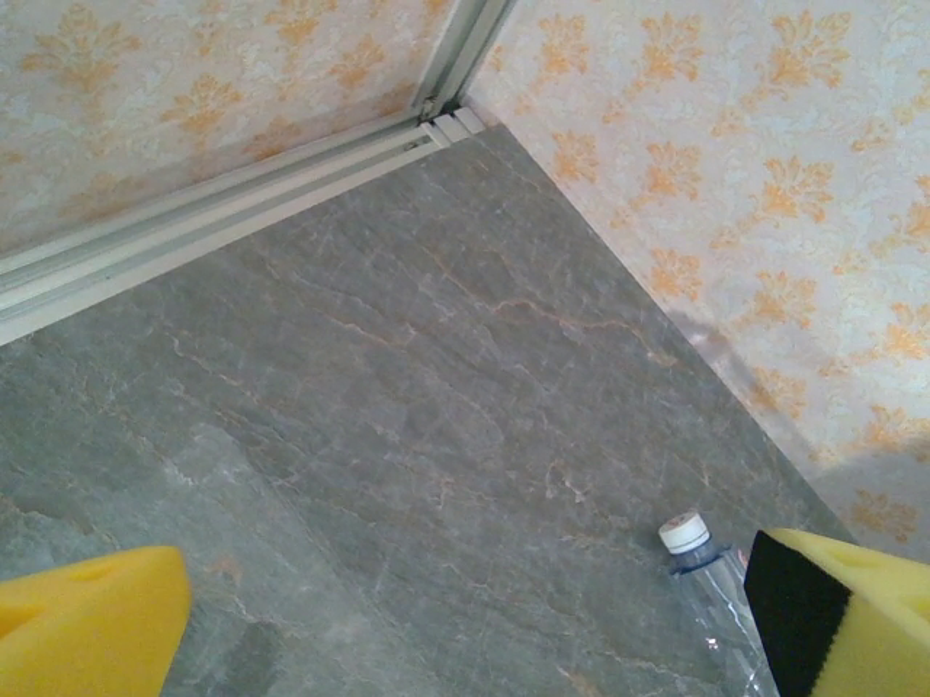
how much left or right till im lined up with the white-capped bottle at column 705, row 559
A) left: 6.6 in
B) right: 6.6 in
B
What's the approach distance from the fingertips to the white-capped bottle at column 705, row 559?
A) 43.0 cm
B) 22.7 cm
B
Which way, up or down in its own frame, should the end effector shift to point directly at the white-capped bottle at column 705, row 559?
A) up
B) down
B
